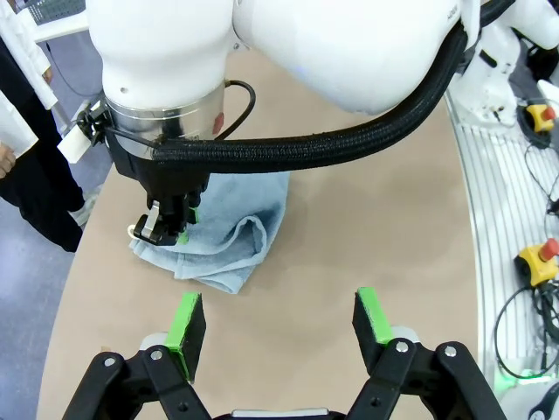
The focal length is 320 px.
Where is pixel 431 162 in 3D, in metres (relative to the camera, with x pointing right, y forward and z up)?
(0.260, 0.495, 0.091)

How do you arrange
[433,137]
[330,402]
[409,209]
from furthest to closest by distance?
[433,137]
[409,209]
[330,402]

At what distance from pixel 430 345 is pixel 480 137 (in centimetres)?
62.2

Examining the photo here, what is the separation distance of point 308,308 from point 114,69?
333 millimetres

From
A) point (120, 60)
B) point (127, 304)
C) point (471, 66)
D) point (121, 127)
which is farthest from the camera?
point (471, 66)

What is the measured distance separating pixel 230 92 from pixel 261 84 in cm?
6.3

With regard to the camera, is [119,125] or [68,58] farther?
[68,58]

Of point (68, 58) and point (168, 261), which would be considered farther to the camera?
point (68, 58)

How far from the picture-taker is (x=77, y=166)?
5.289ft

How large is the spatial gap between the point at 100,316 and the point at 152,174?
259 mm

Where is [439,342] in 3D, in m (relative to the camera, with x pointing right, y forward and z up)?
(0.211, 0.357, -0.167)

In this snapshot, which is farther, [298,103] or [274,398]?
[298,103]

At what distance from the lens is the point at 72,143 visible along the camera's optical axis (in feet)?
0.843

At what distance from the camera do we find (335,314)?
14.96 inches

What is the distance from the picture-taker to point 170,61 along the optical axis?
156 millimetres

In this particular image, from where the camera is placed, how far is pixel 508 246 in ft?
1.869

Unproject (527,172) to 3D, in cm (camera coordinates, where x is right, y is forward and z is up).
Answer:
(67.5, 66.6, 11.6)

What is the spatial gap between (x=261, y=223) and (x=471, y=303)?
31.8cm

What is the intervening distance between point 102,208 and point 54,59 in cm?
293.0

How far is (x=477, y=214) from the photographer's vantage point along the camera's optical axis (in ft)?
1.986

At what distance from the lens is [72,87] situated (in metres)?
1.960

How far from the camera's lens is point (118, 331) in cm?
36.5

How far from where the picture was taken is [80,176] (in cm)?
157.8
